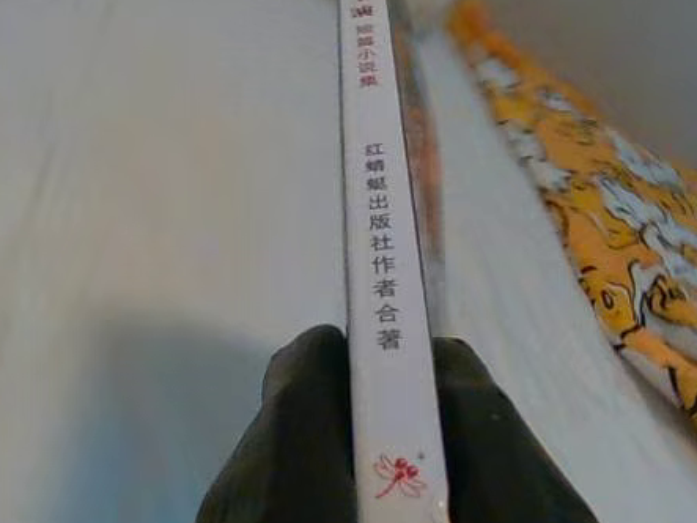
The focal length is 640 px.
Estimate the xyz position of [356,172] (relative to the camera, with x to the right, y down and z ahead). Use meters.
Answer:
(0.001, -0.012, 0.093)

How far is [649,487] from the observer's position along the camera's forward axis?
1.604ft

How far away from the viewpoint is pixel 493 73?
3.455 ft

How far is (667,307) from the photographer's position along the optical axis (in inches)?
27.87

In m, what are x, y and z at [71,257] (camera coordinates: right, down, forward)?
(-0.159, -0.002, 0.364)

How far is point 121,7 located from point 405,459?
2.145 ft

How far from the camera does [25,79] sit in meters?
0.461

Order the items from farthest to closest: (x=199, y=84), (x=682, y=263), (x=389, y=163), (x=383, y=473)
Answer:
(x=682, y=263) → (x=199, y=84) → (x=389, y=163) → (x=383, y=473)

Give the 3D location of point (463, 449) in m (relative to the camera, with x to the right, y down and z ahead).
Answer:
(0.012, 0.019, 0.066)

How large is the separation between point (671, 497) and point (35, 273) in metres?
0.475

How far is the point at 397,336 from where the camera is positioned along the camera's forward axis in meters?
0.074

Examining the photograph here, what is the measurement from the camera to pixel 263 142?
22.18 inches

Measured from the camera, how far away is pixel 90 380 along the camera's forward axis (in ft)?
1.030

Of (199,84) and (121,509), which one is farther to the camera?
(199,84)

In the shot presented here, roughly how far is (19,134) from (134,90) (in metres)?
0.129

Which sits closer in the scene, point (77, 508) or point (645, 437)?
point (77, 508)

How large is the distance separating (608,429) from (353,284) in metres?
0.498

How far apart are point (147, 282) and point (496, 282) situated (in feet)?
1.092

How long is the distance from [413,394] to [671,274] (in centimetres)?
81.5

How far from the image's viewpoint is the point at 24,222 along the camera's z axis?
36.5cm

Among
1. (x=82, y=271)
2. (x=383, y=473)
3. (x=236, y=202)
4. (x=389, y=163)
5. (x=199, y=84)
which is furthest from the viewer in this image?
(x=199, y=84)

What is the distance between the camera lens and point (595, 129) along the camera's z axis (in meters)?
1.105

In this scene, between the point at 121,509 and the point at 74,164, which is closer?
the point at 121,509
